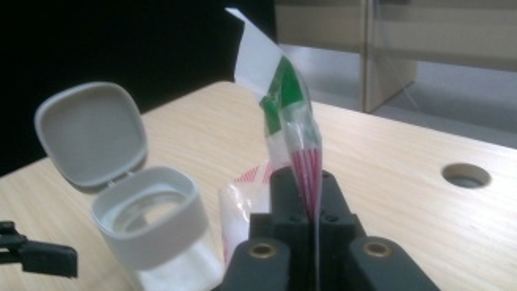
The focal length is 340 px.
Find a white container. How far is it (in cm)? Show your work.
Location: (148, 211)
Edges: (93, 217), (168, 168)
Size in pixels = √((168 - 93)² + (217 - 168)²) = 90 px
Real size ≈ 6.9 cm
Distance = focal length · real size / size in pixels = 340 · 6.9 / 90 = 26.1 cm
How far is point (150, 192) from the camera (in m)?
0.291
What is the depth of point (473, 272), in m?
0.284
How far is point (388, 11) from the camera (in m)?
1.584
